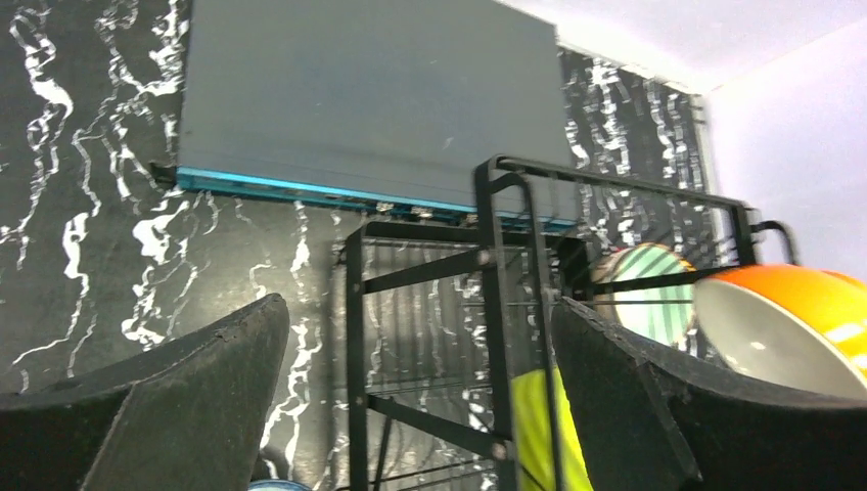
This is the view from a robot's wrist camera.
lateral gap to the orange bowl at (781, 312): Right by 7 inches
